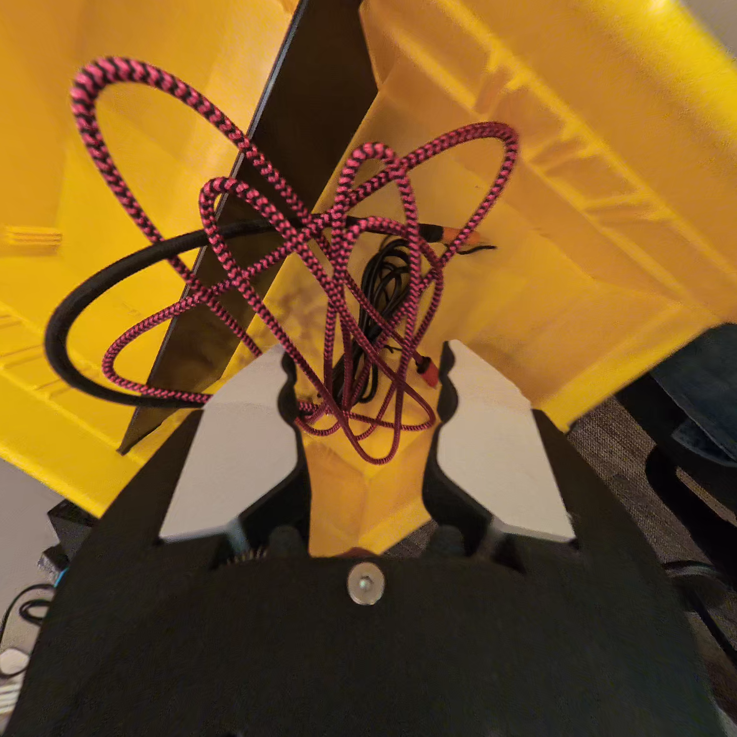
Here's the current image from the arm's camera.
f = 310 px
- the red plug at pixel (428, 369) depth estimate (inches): 6.5
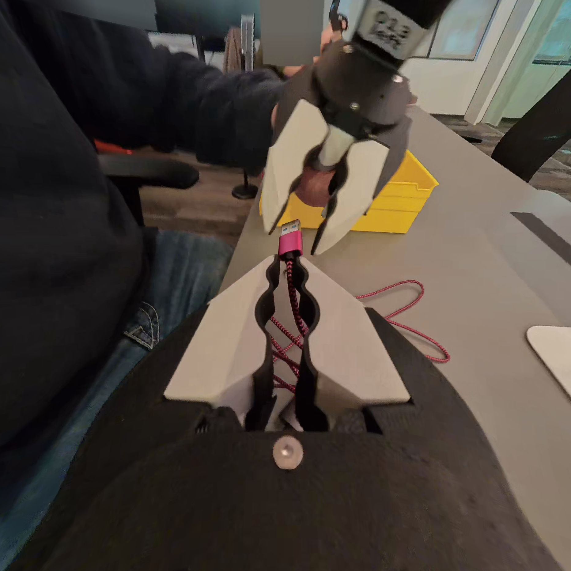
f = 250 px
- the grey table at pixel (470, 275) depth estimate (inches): 15.6
